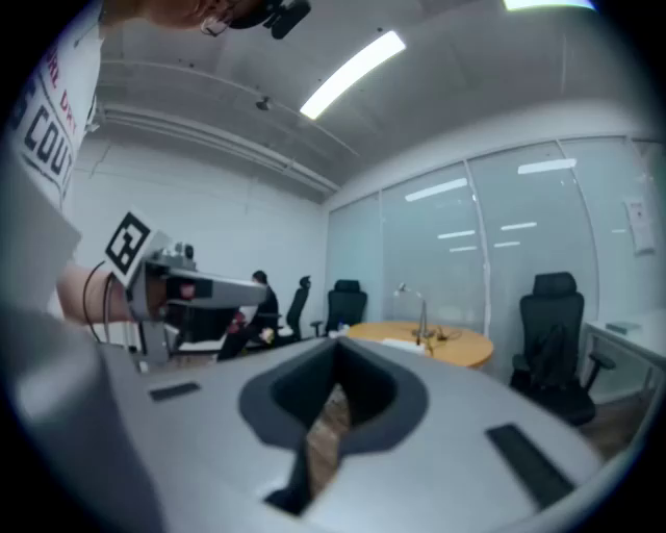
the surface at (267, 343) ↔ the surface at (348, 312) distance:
1.00 m
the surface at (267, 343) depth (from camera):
1.49 m
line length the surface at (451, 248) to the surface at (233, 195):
2.85 m
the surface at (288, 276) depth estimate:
2.39 m
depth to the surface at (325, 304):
2.62 m
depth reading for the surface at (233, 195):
1.99 m
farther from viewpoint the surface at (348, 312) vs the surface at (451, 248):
the surface at (348, 312)
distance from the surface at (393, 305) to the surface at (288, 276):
1.59 m
